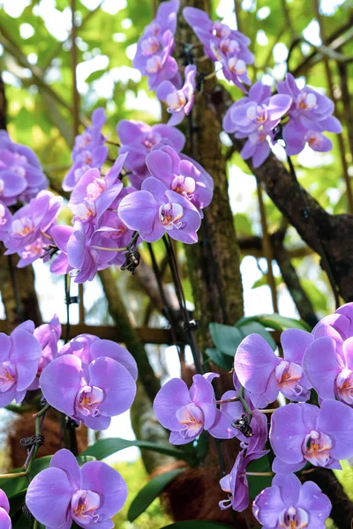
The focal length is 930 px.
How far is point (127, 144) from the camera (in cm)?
114.4
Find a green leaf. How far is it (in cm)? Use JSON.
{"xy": [123, 443], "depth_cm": 117.9}
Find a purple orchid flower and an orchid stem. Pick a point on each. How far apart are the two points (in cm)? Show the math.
Purple orchid flower: pixel (88, 389), depth: about 88.5 cm
Orchid stem: pixel (109, 249), depth: about 90.3 cm
Difference across the image: about 13.5 cm
Depth difference = 90.3 - 88.5 = 1.8 cm
Total distance = sqrt(difference across the image^2 + depth difference^2) = sqrt(13.5^2 + 1.8^2) = 13.6 cm
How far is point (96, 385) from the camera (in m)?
0.900
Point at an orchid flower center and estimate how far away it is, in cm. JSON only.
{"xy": [289, 377], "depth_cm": 85.6}
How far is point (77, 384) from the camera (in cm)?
89.4
